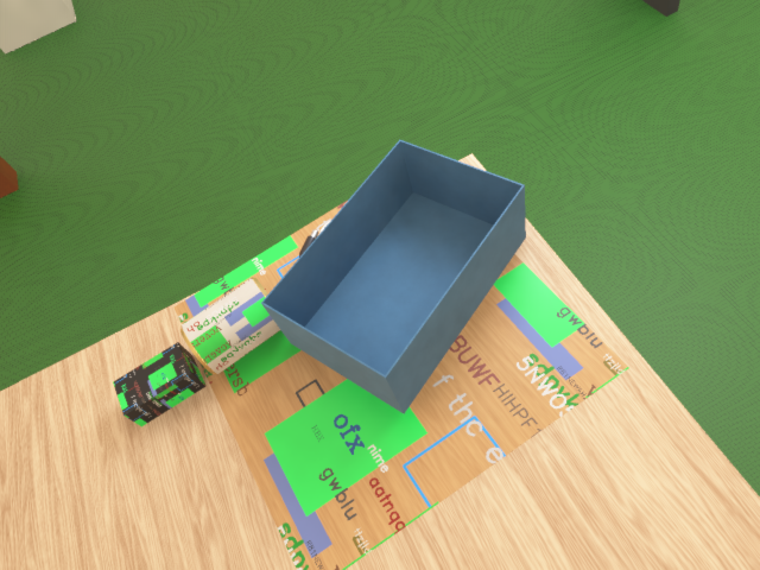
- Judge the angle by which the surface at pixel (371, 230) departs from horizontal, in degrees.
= 90
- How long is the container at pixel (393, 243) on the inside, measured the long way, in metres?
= 0.27
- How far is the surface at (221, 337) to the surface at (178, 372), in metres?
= 0.07
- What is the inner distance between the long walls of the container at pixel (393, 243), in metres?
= 0.17
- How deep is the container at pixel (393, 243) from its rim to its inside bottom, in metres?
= 0.10
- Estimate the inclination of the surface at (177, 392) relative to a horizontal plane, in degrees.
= 90
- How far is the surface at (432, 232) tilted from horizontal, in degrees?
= 0
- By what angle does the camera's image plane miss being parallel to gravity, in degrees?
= 55
